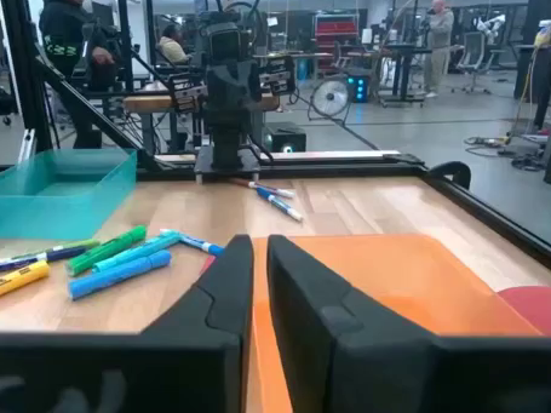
> Hit the light-blue marker at pixel (101, 280) sideways toward the nearest side edge of the frame. Which way is that, left or right?
left
> If the picture stays fixed, which way must the frame move to put the yellow highlighter at pixel (30, 273) in the centre, left or right?
left
> Hooking the green marker at pixel (81, 263) and towing it leftward across the picture would take it which way, away from the centre or toward the centre?
away from the centre
